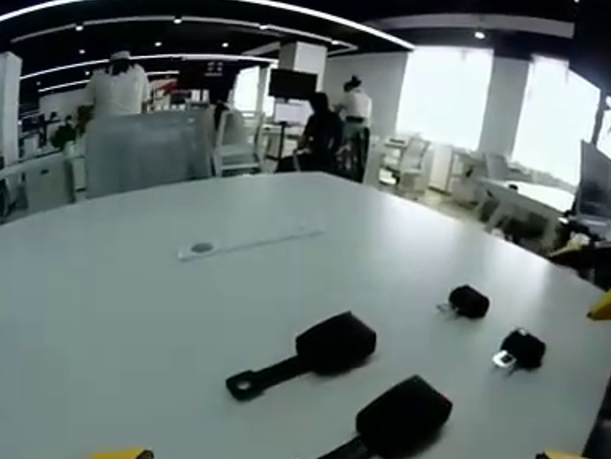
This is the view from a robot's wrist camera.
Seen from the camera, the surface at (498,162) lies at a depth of 2376 mm.
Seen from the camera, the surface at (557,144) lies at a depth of 3301 mm.
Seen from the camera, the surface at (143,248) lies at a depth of 572 mm.
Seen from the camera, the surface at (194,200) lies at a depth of 867 mm.
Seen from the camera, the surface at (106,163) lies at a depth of 1000 mm.
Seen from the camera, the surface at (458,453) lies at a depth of 217 mm.
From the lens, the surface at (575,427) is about 223 mm away.
